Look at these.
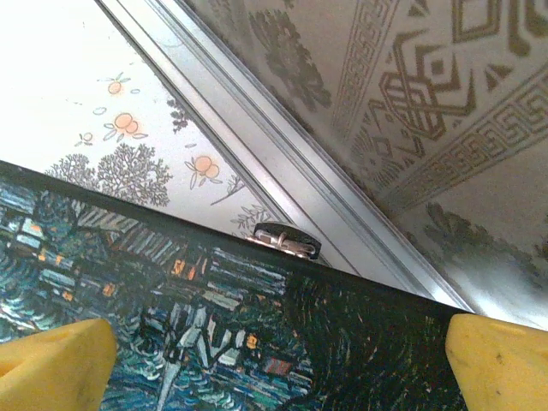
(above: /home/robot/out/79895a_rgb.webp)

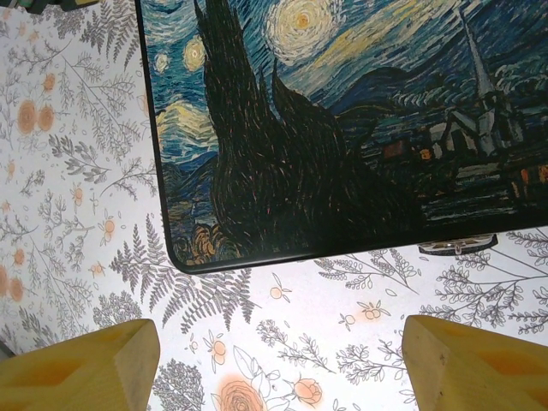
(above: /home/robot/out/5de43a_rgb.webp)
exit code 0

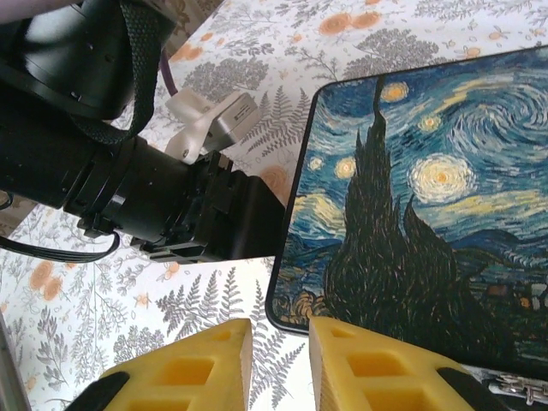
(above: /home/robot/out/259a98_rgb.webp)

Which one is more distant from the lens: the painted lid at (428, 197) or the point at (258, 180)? The point at (258, 180)
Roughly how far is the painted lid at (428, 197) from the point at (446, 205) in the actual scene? 1.0 cm
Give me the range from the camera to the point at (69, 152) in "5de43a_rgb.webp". 34.3 cm
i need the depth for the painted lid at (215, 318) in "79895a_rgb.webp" 9.9 cm
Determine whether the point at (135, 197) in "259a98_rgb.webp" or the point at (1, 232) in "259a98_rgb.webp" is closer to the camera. The point at (135, 197) in "259a98_rgb.webp"
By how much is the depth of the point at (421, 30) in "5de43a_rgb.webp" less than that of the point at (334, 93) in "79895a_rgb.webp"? 5.2 cm
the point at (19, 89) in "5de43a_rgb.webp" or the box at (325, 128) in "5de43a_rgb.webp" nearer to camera The box at (325, 128) in "5de43a_rgb.webp"
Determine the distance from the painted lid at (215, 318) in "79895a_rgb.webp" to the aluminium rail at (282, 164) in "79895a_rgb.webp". 11.6 cm
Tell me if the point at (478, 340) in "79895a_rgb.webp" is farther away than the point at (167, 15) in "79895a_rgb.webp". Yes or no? No
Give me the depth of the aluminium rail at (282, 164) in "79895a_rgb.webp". 19.8 cm
